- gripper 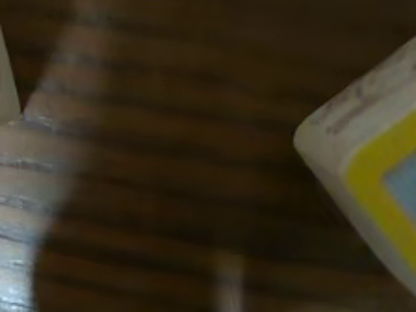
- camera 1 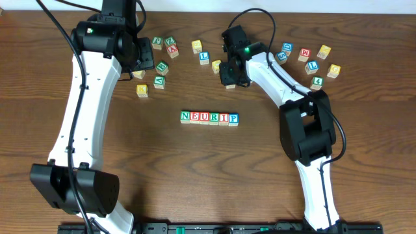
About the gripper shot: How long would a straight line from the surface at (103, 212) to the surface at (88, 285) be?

About 0.5 inches.

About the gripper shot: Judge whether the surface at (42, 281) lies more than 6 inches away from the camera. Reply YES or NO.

NO.

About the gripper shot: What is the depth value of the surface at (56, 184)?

About 4.0 inches.

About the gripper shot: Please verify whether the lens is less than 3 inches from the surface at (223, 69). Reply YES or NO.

NO.

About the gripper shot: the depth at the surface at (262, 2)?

About 3.9 inches.

